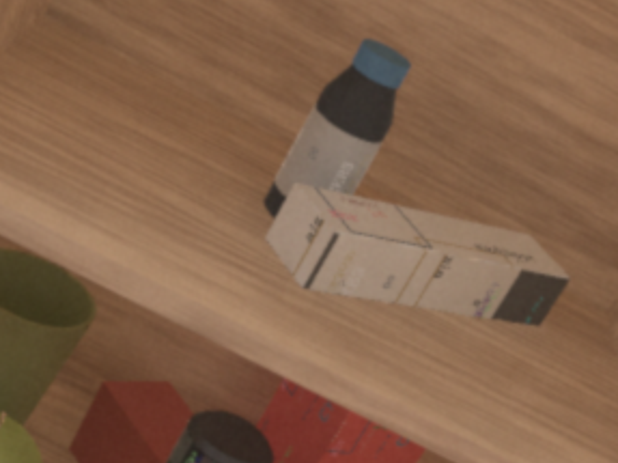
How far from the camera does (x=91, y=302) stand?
34.90 inches

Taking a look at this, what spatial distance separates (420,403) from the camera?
696 mm

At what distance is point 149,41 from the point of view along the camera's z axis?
0.905m

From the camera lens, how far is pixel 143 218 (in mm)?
726

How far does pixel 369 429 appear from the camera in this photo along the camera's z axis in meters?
0.878

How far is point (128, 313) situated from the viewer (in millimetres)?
977

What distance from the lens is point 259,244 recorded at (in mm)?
766

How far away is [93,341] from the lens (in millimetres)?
987

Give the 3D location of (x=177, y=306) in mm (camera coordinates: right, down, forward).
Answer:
(-62, 36, 677)

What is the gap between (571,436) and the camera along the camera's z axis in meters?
0.746
